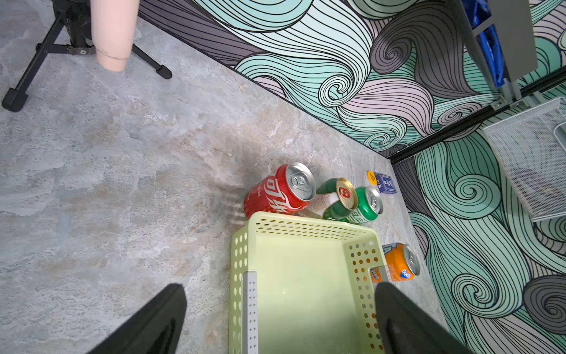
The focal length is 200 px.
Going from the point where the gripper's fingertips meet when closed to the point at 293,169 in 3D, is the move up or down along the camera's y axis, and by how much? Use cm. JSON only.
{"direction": "up", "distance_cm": 6.4}

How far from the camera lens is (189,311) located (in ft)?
0.776

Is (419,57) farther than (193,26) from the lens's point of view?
Yes

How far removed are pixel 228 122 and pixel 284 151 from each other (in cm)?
13.8

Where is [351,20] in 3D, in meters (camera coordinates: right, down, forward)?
(0.157, -0.324, 0.428)

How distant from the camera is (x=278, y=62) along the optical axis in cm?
48.9

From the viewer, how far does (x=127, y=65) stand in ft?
1.004

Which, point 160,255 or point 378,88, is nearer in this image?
point 160,255

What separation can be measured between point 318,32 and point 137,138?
417 mm

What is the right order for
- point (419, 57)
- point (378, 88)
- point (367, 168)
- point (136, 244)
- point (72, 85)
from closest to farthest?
point (136, 244)
point (72, 85)
point (419, 57)
point (378, 88)
point (367, 168)

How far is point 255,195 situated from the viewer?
0.991 ft

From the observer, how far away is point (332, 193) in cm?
32.0

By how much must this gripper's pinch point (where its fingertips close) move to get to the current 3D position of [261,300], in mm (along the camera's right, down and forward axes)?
(-26, 113, 195)

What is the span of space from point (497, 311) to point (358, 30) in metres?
0.838

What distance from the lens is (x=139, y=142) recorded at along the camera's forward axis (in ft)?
0.904

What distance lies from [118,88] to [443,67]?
743 mm

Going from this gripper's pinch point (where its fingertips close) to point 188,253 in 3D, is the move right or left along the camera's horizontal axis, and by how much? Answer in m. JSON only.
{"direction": "left", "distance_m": 0.119}

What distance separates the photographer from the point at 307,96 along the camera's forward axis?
582 millimetres

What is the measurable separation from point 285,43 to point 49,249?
0.502 meters

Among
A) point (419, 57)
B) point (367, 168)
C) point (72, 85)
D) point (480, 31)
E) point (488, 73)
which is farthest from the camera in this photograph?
point (367, 168)

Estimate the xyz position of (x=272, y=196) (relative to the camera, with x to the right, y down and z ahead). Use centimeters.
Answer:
(-1.0, 2.1, 27.0)

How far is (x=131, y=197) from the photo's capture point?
24.5cm

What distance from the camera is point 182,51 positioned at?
38.2 cm

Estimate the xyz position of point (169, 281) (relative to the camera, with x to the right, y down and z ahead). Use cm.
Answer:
(-13.1, 11.3, 23.6)

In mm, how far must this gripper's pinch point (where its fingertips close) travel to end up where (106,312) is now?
213

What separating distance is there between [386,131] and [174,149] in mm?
733
